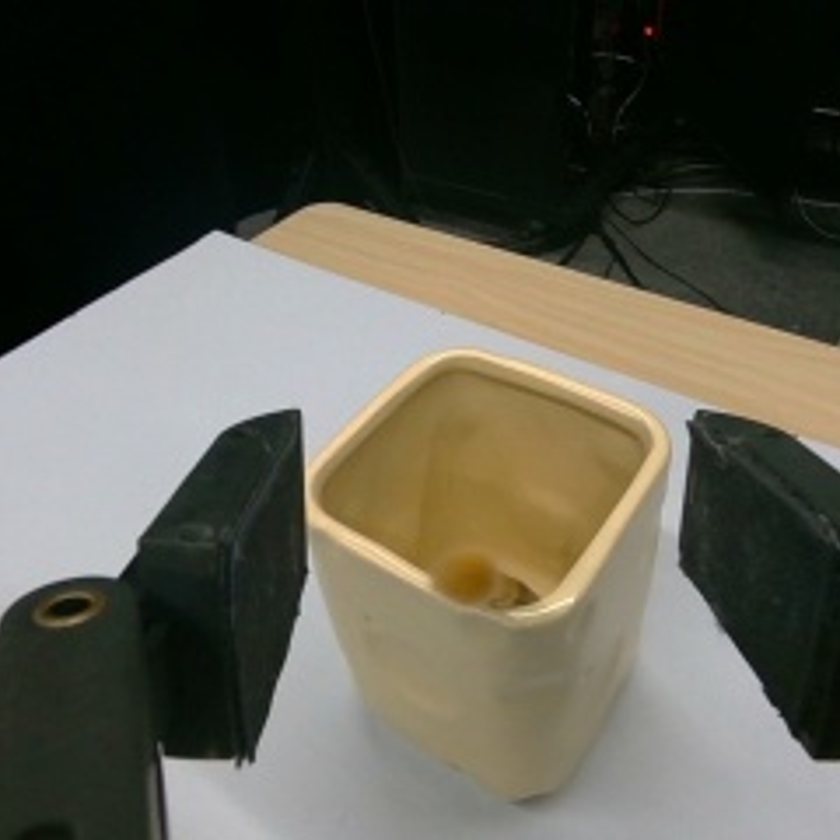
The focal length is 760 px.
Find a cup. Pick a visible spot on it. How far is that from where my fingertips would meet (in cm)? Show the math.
Where the fingertips would meet: at (492, 463), depth ≈ 11.2 cm
Cup: at (488, 481), depth ≈ 26.3 cm
Forward = object depth - fingertip depth = 26.3 - 11.2 = 15.1 cm
Right of the fingertips ≈ 1.0 cm
Down from the fingertips ≈ 1.5 cm
Total distance = √(forward² + right² + down²) = √(15.1² + 1.0² + 1.5²) = 15.2 cm
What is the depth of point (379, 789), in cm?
24.9
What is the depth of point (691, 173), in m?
1.909
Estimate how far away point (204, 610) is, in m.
0.069
